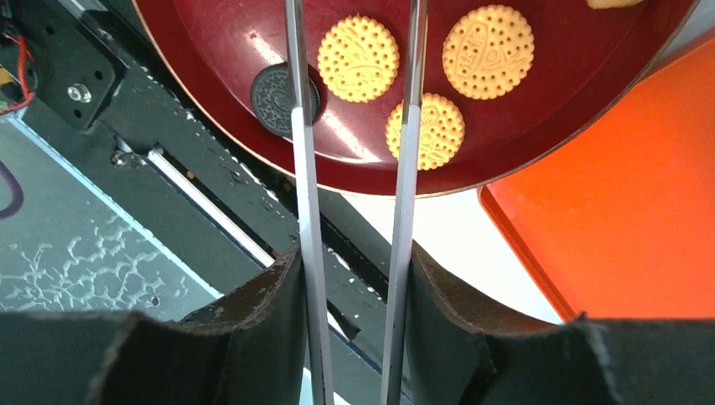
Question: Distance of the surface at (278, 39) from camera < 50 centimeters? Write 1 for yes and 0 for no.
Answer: 1

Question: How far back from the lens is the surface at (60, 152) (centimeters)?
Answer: 29.6 centimeters

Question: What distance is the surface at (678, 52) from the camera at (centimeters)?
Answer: 18.9 centimeters

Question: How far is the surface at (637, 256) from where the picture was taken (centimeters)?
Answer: 24.5 centimeters

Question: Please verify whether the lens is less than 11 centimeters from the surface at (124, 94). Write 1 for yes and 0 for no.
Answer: 0

